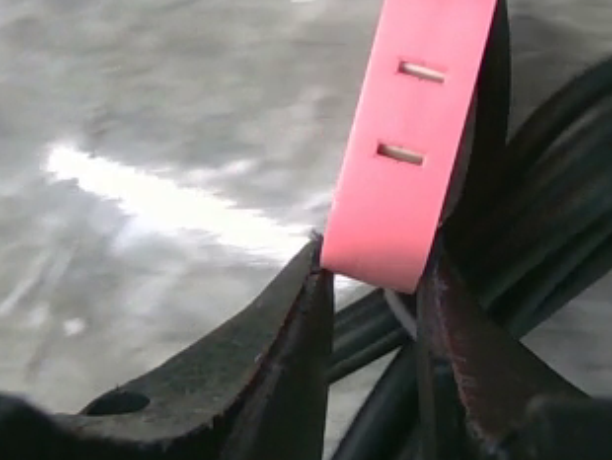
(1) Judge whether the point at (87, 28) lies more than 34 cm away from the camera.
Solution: no
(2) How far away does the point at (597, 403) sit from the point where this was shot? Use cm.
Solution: 3.3 cm
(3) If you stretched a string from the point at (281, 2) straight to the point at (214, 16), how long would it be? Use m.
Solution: 0.018 m
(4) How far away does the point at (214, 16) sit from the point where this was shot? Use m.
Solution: 0.191 m
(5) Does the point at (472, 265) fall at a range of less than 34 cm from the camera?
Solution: yes
